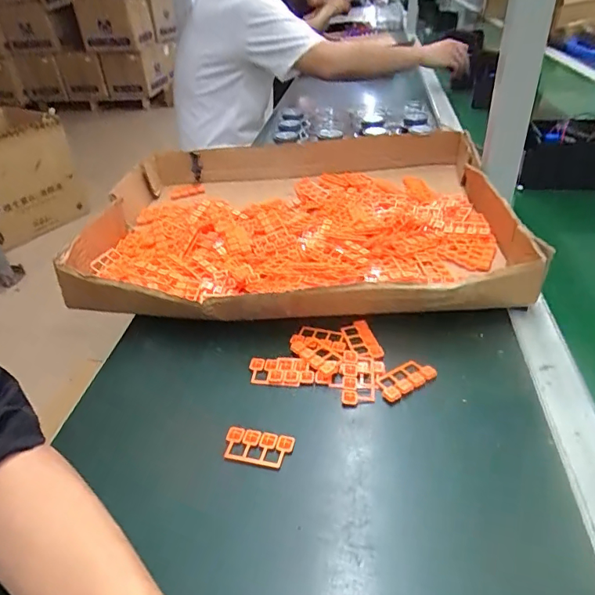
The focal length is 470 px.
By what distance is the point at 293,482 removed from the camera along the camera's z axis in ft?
1.125

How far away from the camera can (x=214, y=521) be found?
12.75 inches

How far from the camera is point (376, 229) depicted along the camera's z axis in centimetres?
59.5

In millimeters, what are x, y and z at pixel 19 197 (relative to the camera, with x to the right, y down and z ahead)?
(-1189, -426, 2003)

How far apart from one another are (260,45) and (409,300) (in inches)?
33.92

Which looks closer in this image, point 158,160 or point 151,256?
point 151,256

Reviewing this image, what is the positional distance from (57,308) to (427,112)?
5.257 feet

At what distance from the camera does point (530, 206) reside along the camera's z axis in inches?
30.40

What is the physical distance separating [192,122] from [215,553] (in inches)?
48.24

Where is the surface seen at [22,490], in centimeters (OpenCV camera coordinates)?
(-16.7, 11.7, 28.4)

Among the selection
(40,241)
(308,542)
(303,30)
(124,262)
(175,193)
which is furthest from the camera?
(40,241)

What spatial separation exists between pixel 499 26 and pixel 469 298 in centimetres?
169.3

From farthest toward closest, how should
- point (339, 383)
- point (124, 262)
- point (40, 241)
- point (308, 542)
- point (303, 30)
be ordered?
point (40, 241) > point (303, 30) > point (124, 262) > point (339, 383) > point (308, 542)

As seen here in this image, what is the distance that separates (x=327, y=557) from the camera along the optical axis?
298 mm

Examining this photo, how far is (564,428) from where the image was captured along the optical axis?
364 millimetres

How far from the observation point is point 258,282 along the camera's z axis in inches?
20.40

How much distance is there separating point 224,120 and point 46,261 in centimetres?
110.4

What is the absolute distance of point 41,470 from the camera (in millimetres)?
296

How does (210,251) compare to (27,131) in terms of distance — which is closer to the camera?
(210,251)

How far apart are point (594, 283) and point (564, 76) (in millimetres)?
812

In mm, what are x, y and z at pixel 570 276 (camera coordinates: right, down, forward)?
(518, -39, 890)

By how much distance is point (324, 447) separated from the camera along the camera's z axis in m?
0.366

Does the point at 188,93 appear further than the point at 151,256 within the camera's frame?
Yes
